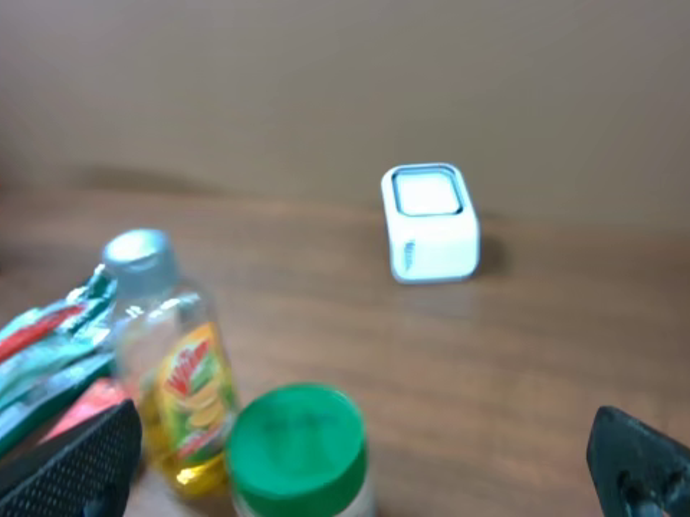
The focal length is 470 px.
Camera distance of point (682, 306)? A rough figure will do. 42 cm.
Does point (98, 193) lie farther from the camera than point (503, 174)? Yep.
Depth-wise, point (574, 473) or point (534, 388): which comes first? Point (574, 473).
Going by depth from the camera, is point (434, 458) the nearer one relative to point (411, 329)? Yep.
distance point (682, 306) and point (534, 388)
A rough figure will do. 20 cm.
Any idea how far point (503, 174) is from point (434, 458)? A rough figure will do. 39 cm.
